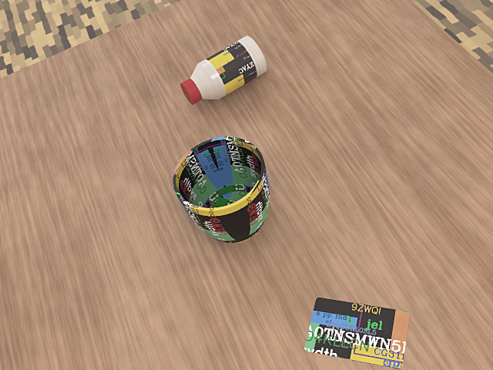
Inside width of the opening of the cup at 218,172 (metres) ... 0.08 m
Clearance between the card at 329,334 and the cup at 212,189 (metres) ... 0.09 m
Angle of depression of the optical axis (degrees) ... 50 deg
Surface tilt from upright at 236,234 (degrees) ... 13 deg
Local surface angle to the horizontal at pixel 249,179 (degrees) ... 75 deg
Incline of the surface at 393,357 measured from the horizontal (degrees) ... 0 deg
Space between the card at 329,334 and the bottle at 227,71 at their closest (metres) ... 0.29 m
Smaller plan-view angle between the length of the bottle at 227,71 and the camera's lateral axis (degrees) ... 32 deg
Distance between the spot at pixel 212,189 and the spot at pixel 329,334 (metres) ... 0.20 m
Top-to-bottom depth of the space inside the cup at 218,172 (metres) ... 0.07 m
